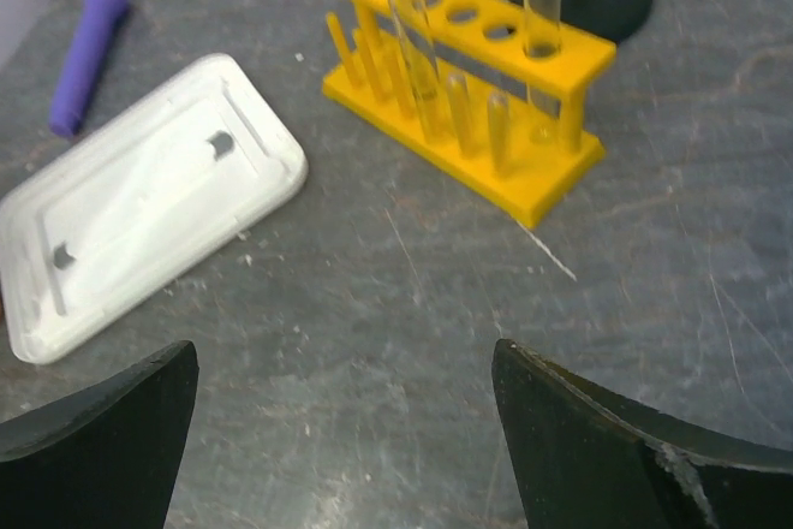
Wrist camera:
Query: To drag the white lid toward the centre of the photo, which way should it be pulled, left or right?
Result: right
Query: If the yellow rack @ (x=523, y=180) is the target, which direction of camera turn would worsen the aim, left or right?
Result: left
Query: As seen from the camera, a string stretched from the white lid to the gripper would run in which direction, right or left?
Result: right
